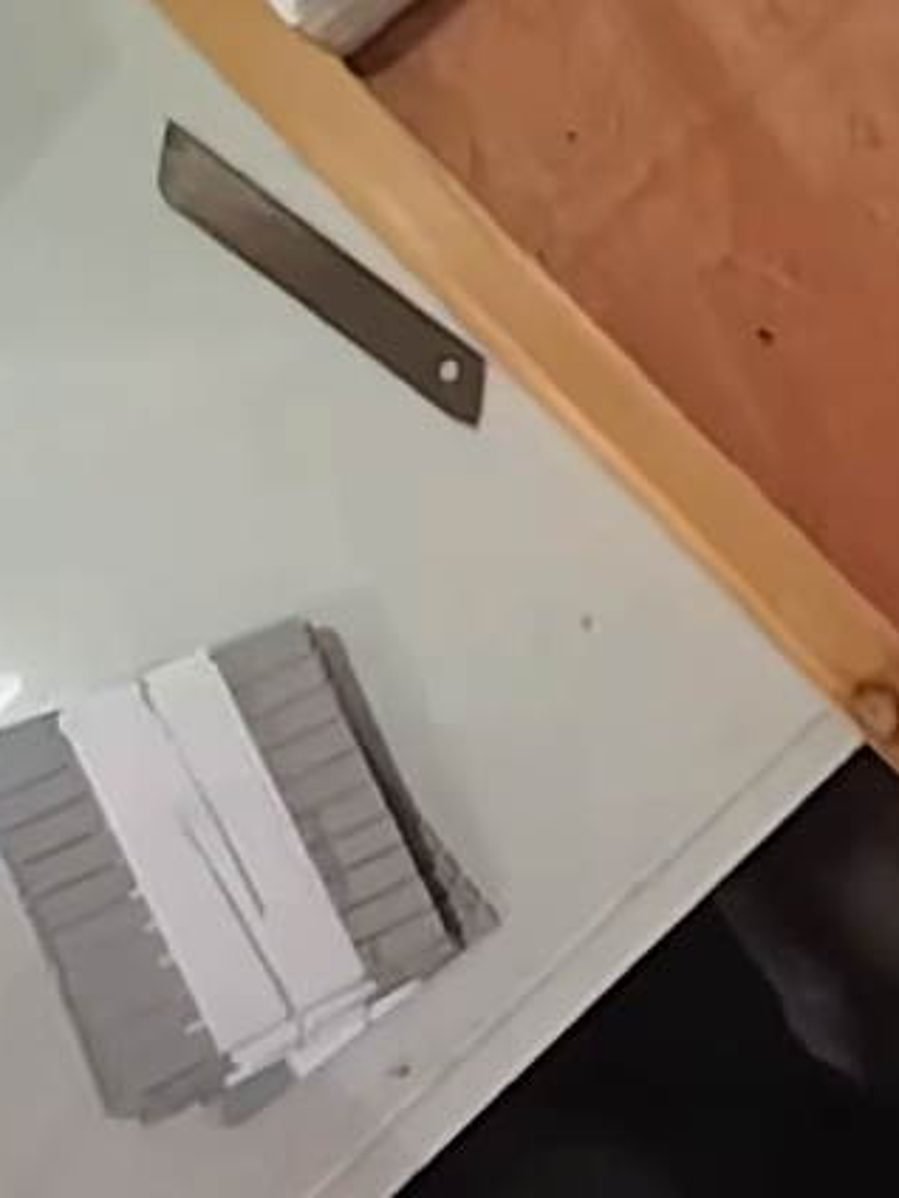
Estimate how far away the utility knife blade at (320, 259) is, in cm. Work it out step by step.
Opposite edges: (160, 154), (484, 400)
Real span ≈ 10.3 cm
Apparent span = √((484 − 160)² + (400 − 154)²) = 407 px
Focal length ≈ 1580 px
Distance = focal length × real span / apparent span = 1580 × 10.3 / 407 = 40.0 cm
